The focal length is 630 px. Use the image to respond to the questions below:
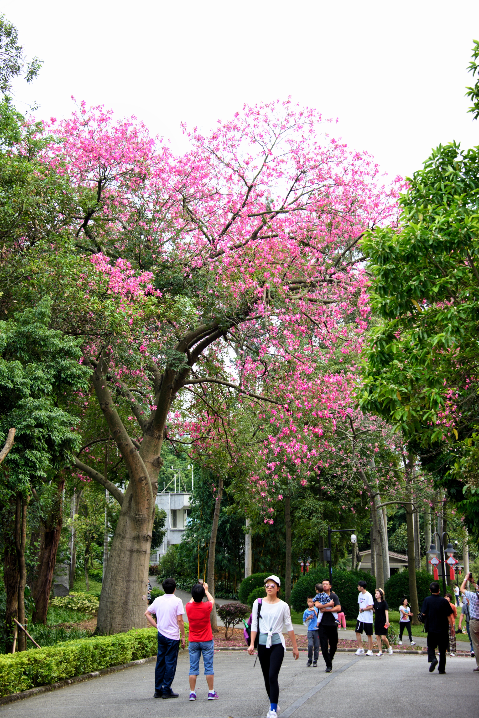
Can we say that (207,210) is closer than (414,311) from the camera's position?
No

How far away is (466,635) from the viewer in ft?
79.4

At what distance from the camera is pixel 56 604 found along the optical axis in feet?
84.6

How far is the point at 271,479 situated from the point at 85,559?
61.4 feet

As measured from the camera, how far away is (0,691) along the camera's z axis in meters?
8.25

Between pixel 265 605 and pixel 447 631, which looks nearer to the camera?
pixel 265 605

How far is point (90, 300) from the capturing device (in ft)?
35.3

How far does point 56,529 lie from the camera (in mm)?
19750

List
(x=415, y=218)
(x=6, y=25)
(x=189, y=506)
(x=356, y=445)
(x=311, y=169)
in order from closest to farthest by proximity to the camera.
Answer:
1. (x=415, y=218)
2. (x=6, y=25)
3. (x=311, y=169)
4. (x=356, y=445)
5. (x=189, y=506)

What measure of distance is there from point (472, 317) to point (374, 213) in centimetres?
834

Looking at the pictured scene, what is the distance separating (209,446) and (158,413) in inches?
160

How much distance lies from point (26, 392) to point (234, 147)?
9.40m

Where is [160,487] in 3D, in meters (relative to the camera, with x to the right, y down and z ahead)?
(-7.68, 12.45, 60.53)

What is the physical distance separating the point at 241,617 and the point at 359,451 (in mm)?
7207

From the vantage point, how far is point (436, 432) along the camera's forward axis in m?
7.56

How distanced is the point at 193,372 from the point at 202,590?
1021cm

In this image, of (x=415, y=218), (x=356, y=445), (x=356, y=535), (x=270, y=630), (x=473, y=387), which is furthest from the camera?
(x=356, y=535)

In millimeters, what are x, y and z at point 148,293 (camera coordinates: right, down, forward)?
(-2040, -1486, 14094)

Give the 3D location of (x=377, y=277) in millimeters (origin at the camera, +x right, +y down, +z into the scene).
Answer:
(1767, -1040, 8008)

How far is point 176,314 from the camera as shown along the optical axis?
534 inches

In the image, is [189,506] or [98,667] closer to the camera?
[98,667]

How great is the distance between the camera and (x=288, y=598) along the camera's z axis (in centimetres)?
2736

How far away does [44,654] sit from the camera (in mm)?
9555
